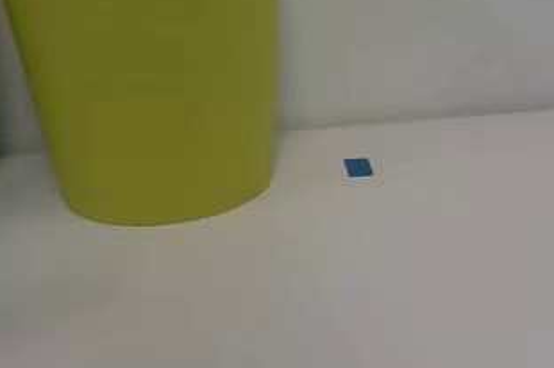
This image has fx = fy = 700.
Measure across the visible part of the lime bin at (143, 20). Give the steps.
Physical span ≈ 16.6 cm
Opposite edges: (13, 30), (276, 30)
Span in pixels = 276 − 13 = 263 px
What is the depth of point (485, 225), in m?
0.438
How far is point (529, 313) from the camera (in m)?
0.348
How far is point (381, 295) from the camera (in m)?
0.372
